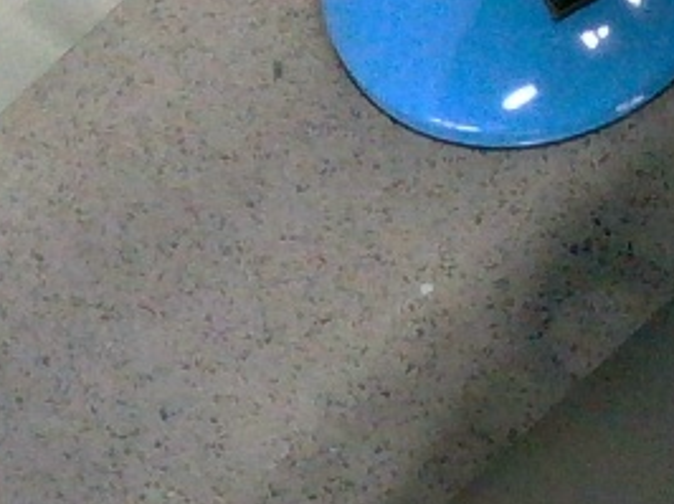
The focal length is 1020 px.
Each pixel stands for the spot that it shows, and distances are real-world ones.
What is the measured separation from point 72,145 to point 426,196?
0.468ft

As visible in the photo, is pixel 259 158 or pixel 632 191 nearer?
pixel 632 191

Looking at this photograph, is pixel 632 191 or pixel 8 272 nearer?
pixel 632 191

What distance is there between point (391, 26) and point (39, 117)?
0.482ft

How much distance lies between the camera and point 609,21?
31.6 cm

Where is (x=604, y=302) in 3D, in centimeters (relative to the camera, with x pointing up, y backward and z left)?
(-1.6, -30.3, -8.1)

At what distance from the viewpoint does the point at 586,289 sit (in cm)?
30.7

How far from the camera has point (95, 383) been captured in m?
0.35

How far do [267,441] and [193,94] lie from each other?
0.14m

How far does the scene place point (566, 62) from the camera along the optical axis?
1.045 ft

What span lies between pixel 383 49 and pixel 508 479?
153mm

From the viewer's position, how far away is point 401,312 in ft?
1.06

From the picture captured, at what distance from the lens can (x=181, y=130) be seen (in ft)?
1.24

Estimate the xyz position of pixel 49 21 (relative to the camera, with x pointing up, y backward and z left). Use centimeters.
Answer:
(9.4, -42.5, 11.7)

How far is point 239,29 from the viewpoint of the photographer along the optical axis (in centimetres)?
38.6

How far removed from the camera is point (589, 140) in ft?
1.06

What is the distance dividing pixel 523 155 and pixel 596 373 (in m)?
0.08

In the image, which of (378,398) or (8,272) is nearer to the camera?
(378,398)

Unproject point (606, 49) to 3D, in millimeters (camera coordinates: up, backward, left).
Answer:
(62, -316, -84)

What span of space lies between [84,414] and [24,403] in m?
0.03

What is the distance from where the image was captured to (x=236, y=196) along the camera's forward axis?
1.177 ft
